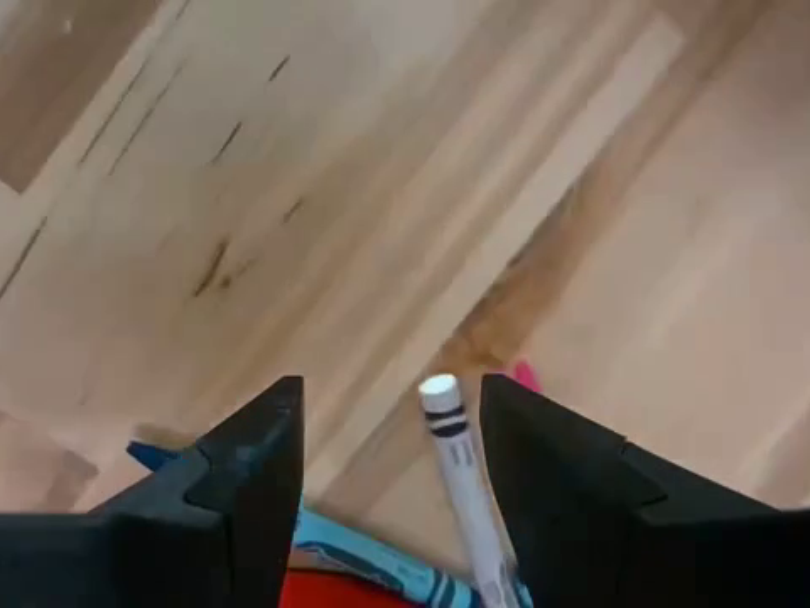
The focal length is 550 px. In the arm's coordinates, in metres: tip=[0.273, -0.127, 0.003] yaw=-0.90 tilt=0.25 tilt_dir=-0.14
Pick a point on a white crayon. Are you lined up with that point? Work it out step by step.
White crayon: pixel (439, 389)
Spot straight below the gripper: (380, 380)
Gap right in the picture ~ 0.013 m
Gap up in the picture ~ -0.003 m
Picture right, in the arm's axes = (cos(yaw), sin(yaw)) = (cos(-0.90), sin(-0.90)) = (0.622, -0.783)
Picture up, in the arm's axes = (-sin(yaw), cos(yaw)) = (0.783, 0.622)
Move = gap right * picture right + gap up * picture up = 0.013 * (0.622, -0.783) + (-0.003) * (0.783, 0.622) = (0.006, -0.012) m
New position = tip + move = (0.273, -0.127) + (0.006, -0.012) = (0.279, -0.139) m
Length of the move = sqrt(0.006**2 + (-0.012)**2) = 0.013 m
Lined up (within 0.02 m)? 0.013 < 0.02, so yes
